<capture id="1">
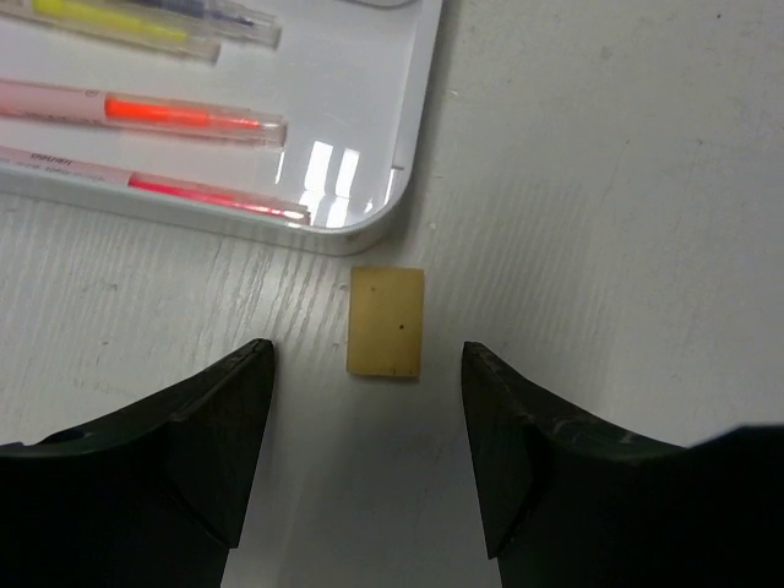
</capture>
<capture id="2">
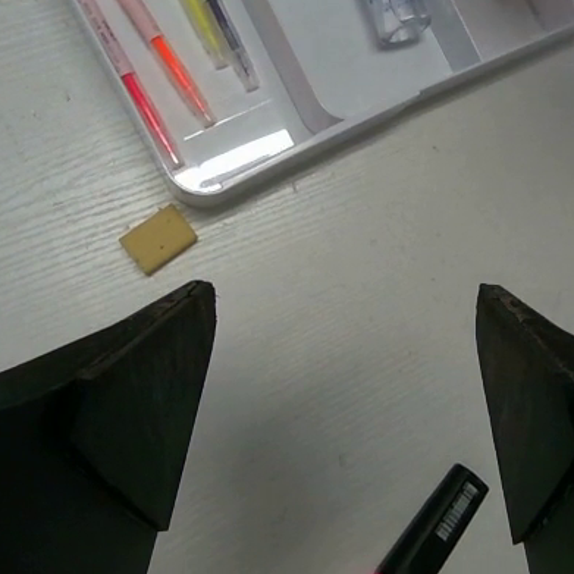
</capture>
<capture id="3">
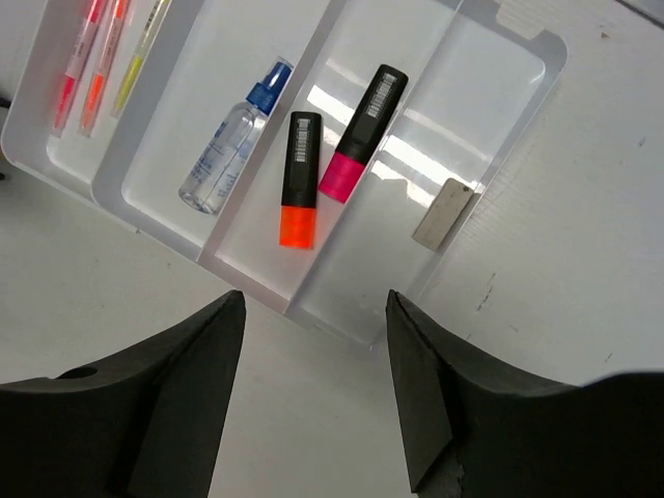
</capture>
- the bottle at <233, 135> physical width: 3.0 centimeters
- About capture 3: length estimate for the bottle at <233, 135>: 13.1 centimeters
